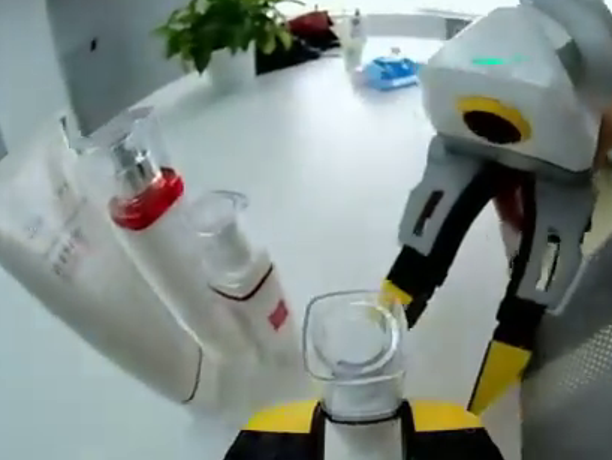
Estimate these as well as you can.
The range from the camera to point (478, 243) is 25.1 cm.
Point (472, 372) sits 16.8 cm from the camera.
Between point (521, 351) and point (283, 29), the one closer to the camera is point (521, 351).
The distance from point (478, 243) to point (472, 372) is 12.4 cm.
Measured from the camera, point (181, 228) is 15.5 cm away.
